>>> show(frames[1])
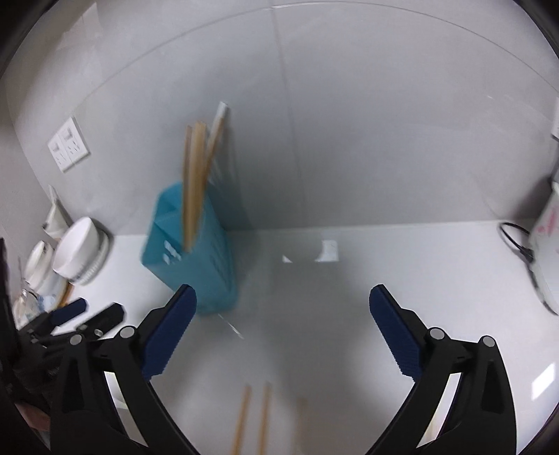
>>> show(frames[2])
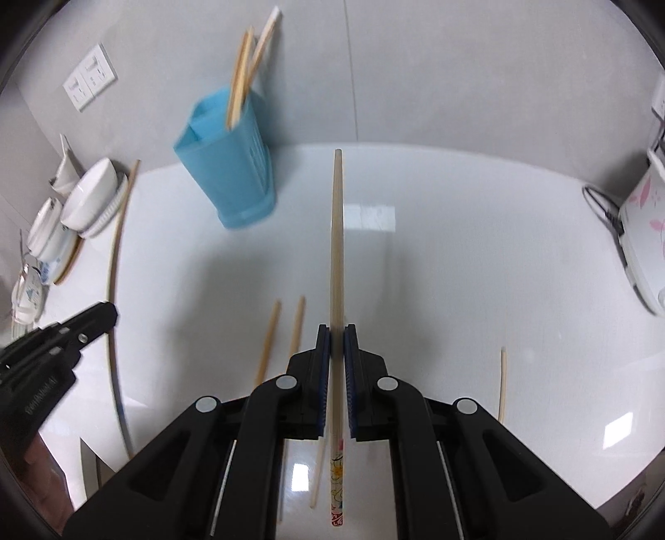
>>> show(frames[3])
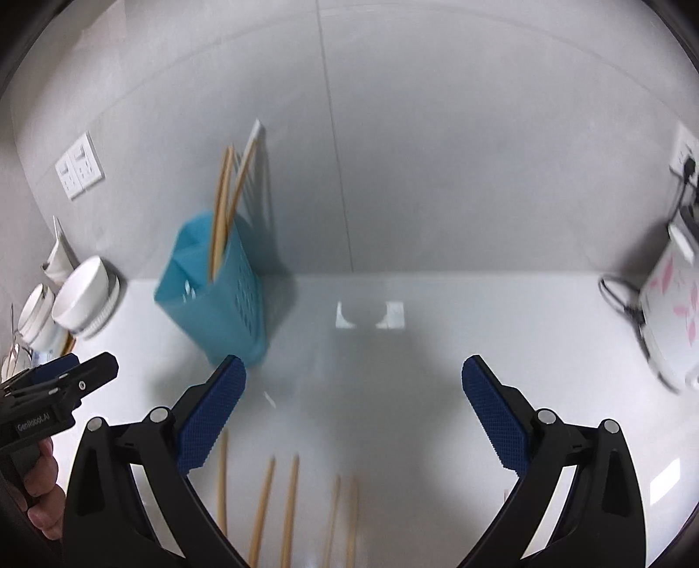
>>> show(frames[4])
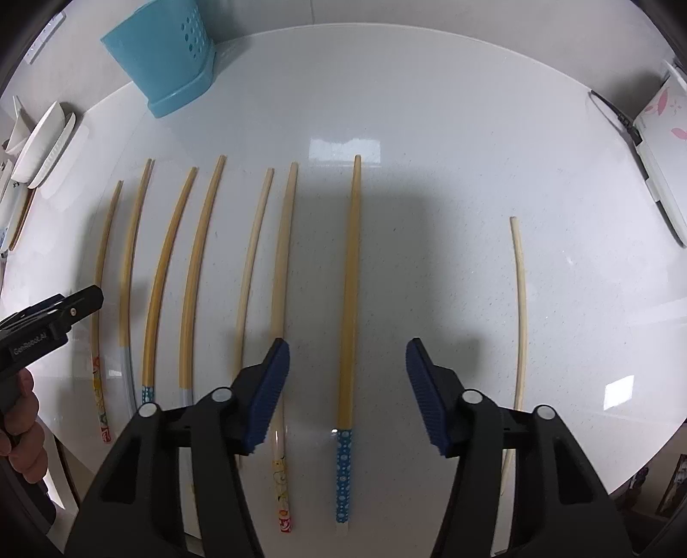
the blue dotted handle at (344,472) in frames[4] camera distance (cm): 12.0
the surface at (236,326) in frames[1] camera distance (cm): 28.0
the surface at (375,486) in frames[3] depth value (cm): 20.5
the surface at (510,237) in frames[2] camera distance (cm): 26.8
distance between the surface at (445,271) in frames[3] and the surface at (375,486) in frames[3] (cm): 29.1
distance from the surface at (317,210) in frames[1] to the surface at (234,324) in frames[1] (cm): 21.5
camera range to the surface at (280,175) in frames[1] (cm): 29.9
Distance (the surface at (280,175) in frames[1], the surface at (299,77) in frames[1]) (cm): 14.0
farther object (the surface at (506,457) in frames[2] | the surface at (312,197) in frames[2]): surface at (312,197) in frames[2]
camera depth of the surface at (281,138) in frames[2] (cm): 36.7
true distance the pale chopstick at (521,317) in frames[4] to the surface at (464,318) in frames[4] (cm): 4.0
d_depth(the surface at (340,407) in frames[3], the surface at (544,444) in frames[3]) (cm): 21.6
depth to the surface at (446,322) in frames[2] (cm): 23.5
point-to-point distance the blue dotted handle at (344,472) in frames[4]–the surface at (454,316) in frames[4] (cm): 10.7
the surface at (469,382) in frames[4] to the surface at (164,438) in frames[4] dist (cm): 14.3
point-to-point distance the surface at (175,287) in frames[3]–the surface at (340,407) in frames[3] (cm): 22.7
